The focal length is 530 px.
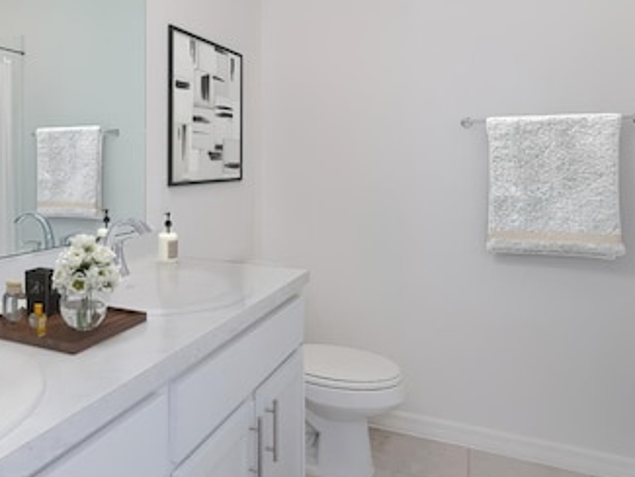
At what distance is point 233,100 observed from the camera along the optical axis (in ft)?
7.57

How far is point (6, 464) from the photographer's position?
0.60m

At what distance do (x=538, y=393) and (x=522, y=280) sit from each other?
471mm

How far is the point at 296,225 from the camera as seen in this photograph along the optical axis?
2.66m

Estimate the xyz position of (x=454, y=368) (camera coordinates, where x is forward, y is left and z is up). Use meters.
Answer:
(2.54, -0.57, -0.56)

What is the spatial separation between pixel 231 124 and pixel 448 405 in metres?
1.58

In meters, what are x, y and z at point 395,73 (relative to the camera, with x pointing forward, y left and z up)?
(2.44, -0.34, 0.76)

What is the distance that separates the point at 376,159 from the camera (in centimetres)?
251

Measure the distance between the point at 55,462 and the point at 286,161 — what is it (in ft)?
6.76

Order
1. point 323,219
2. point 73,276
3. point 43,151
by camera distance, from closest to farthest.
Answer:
point 73,276, point 43,151, point 323,219

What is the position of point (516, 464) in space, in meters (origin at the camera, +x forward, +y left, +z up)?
(2.45, -0.78, -0.91)

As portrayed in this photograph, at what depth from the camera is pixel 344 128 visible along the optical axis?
2531 millimetres

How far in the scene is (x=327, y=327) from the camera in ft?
8.79

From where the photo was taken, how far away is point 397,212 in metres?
2.51

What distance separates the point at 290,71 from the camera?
2.58 metres

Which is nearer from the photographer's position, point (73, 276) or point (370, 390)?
point (73, 276)

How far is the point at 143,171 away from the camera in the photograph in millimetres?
1735

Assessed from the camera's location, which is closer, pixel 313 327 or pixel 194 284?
pixel 194 284

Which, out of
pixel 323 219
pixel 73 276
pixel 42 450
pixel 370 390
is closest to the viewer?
pixel 42 450

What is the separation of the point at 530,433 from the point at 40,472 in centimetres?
224

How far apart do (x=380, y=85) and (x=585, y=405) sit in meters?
1.57

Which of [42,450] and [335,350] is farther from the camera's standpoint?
[335,350]

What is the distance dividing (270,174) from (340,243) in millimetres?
489
